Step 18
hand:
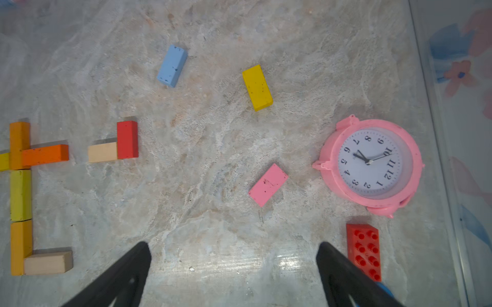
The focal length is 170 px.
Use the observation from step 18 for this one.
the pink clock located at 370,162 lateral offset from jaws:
176 millimeters to the right
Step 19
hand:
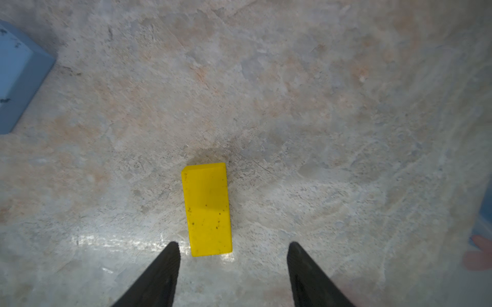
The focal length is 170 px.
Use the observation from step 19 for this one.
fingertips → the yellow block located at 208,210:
37 millimeters
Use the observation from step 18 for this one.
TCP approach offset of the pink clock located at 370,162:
136 millimeters
